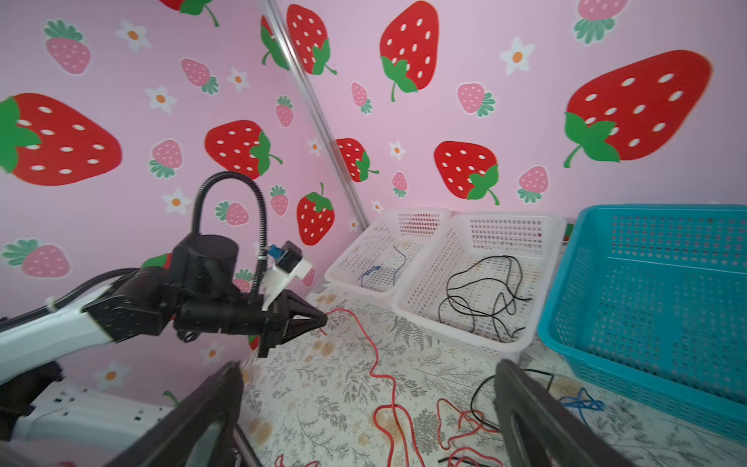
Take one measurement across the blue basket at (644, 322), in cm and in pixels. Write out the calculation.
Real size ≈ 32.9 cm
Edge pixels: (642, 205), (642, 402)
Size in the image = 402 - 205 = 197 px
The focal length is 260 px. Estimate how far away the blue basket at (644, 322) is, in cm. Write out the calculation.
Distance from the camera = focal length · real size / size in the image = 260 · 32.9 / 197 = 43.4 cm
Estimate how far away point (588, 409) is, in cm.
37.6
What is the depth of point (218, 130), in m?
0.749
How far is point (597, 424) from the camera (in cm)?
36.0
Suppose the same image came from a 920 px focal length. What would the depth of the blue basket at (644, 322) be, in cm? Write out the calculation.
Distance from the camera = focal length · real size / size in the image = 920 · 32.9 / 197 = 153.6 cm
